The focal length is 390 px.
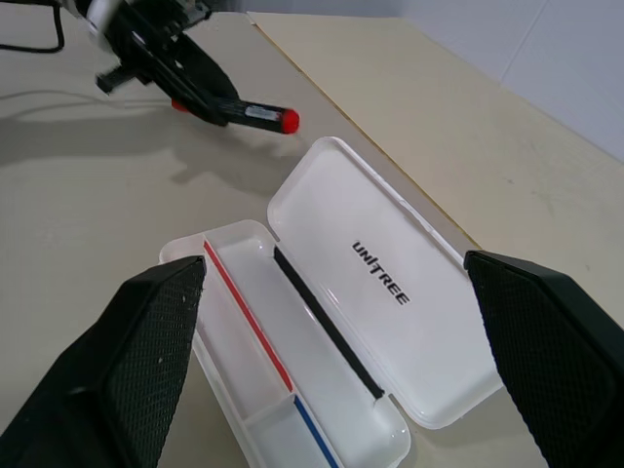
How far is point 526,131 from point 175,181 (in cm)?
51.6

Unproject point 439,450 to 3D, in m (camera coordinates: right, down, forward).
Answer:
(0.083, 0.136, 0.239)

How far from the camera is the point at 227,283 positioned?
288 mm

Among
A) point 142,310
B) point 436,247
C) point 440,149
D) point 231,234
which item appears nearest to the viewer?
point 142,310

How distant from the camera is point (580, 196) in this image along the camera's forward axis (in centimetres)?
46.5

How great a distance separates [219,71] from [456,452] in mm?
327

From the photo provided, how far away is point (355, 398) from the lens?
25.0 cm

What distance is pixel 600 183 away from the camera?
0.494 metres

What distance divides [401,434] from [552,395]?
19.4 cm

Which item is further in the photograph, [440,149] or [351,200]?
[440,149]

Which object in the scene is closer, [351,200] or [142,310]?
[142,310]

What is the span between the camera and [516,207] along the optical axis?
0.430 meters

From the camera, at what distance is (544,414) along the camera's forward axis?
0.069 metres

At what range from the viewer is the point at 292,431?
0.227 meters

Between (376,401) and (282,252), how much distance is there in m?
0.128

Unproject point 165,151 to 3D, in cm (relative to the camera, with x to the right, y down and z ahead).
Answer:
(-13.0, -7.6, 35.1)

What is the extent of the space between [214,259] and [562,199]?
41.3cm

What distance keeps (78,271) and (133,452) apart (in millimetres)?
230

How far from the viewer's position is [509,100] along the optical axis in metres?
0.638

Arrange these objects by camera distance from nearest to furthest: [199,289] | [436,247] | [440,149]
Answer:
[199,289]
[436,247]
[440,149]

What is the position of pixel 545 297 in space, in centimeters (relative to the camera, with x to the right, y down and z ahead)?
(4.4, 1.2, 7.0)

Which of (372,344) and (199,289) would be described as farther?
(372,344)

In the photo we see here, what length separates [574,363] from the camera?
62mm
